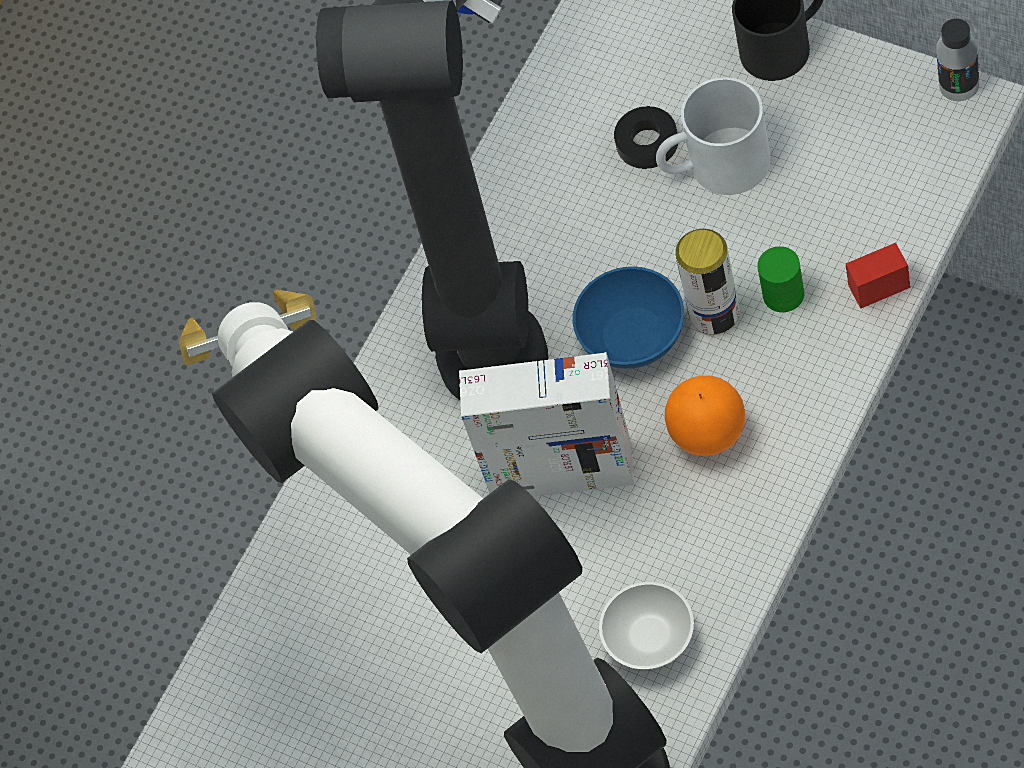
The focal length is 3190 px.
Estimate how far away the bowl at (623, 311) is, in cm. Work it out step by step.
True size ≈ 10.9 cm
Opposite edges: (592, 280), (665, 353)
Apparent size = √((665 − 592)² + (353 − 280)²) = 103 px
Distance from the camera = focal length × true size / apparent size = 3190 × 10.9 / 103 = 337.6 cm
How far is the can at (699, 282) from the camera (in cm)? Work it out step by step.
True size ≈ 5.2 cm
Opposite edges: (682, 286), (732, 276)
Apparent size = √((732 − 682)² + (286 − 276)²) = 51 px
Distance from the camera = focal length × true size / apparent size = 3190 × 5.2 / 51 = 325.3 cm
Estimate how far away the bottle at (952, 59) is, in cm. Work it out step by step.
True size ≈ 4.2 cm
Opposite edges: (937, 61), (977, 58)
Apparent size = √((977 − 937)² + (61 − 58)²) = 40 px
Distance from the camera = focal length × true size / apparent size = 3190 × 4.2 / 40 = 334.9 cm
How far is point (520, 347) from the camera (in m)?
3.239
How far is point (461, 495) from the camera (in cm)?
279.0
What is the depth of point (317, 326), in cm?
291.6
